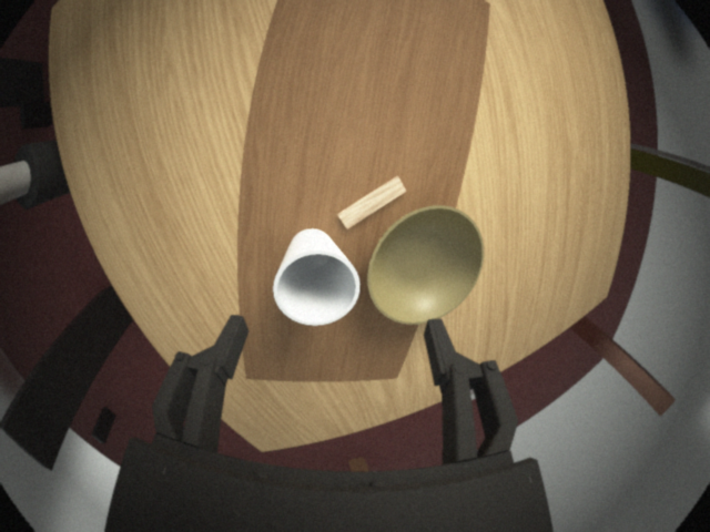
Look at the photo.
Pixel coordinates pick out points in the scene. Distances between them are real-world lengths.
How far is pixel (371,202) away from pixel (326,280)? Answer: 0.09 m
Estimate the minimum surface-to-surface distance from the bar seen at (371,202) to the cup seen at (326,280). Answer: 0.02 m
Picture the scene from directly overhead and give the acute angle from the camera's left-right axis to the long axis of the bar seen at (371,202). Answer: 32 deg
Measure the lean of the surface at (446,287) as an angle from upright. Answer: 43 deg
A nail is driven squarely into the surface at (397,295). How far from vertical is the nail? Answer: 42 deg
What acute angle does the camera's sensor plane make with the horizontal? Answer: 28 deg
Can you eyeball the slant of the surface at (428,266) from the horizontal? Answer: 0 deg
